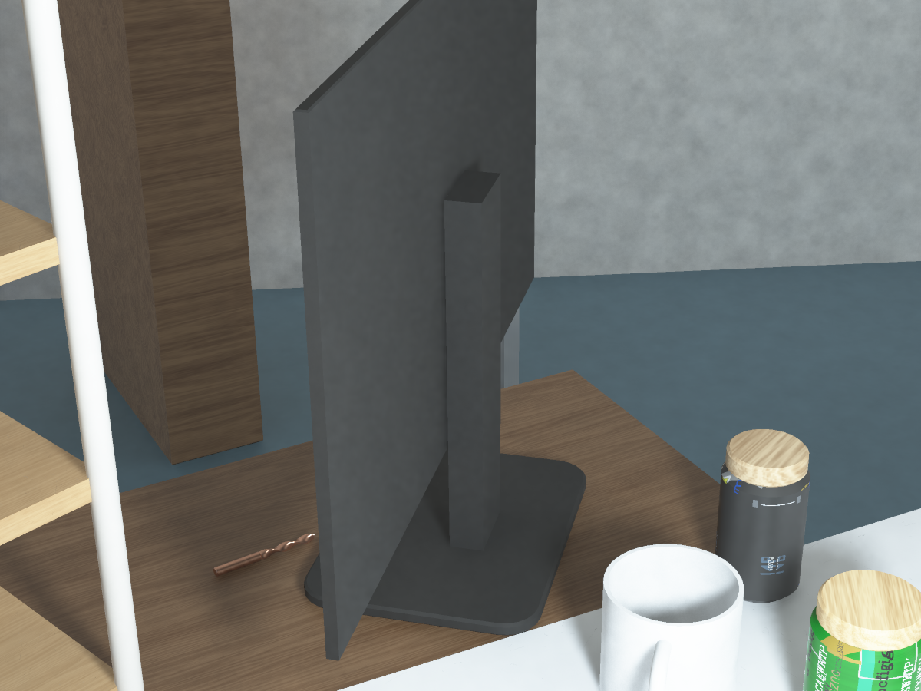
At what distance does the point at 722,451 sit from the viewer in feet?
9.554

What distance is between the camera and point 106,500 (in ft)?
3.168

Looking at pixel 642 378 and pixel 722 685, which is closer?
pixel 722 685

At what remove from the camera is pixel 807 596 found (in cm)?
113.4

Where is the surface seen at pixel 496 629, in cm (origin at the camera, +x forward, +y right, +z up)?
(109.5, 2.4, -19.2)

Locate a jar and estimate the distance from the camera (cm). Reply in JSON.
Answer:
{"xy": [764, 511], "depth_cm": 108.6}

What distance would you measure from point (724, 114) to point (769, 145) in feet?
0.415

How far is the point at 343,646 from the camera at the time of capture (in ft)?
3.077

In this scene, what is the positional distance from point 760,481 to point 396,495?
24.8 centimetres

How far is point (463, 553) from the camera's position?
1.167m

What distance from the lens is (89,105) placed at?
111.17 inches

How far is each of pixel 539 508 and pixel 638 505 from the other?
8.0 centimetres

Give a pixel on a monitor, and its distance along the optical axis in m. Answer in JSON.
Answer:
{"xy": [424, 325], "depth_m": 1.043}

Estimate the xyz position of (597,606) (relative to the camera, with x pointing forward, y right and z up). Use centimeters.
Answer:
(112.8, 9.5, -18.2)

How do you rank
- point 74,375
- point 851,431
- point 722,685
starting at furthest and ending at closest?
point 851,431
point 722,685
point 74,375

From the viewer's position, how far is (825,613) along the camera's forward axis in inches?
37.56

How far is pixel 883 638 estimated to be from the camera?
93.5 centimetres

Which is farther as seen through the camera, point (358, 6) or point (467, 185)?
point (358, 6)

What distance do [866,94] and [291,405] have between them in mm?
1395
